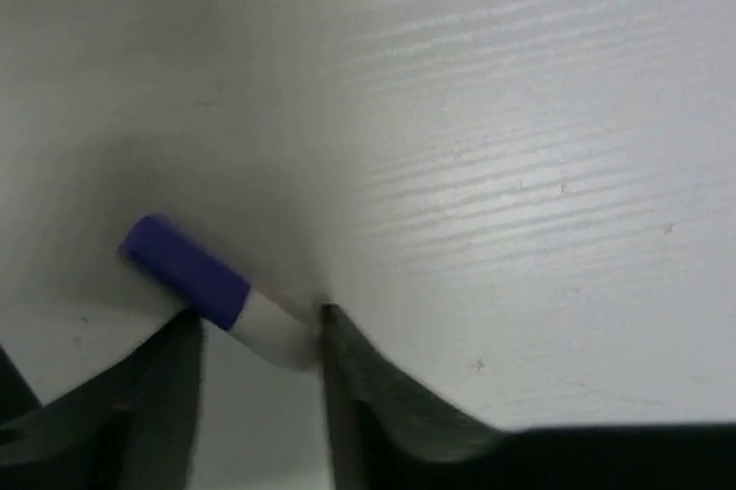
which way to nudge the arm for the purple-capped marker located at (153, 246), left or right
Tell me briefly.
In this image, the purple-capped marker located at (153, 246) sits on the gripper's left.
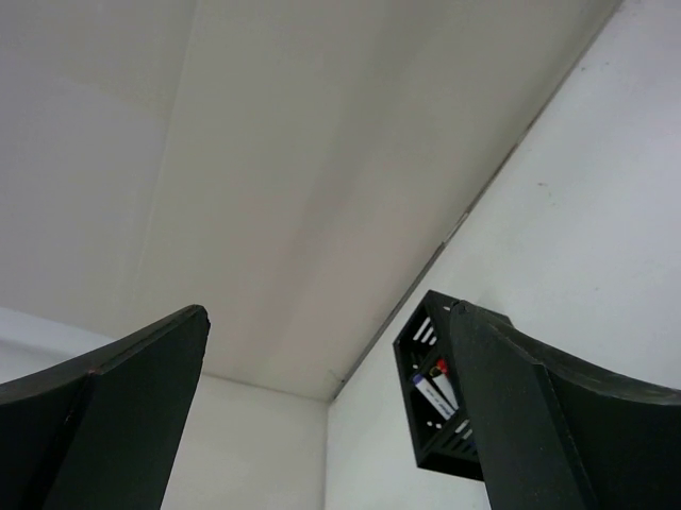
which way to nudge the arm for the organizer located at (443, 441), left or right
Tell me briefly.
In this image, the organizer located at (443, 441) sits on the gripper's right.
